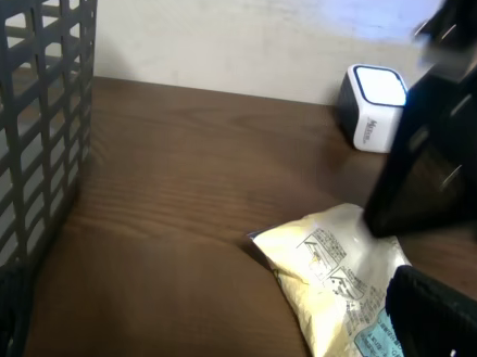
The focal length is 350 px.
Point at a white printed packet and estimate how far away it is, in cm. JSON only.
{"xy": [335, 265], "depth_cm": 26.0}
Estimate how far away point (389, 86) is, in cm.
49.2
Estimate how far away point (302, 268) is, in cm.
26.4
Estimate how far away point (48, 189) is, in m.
0.25
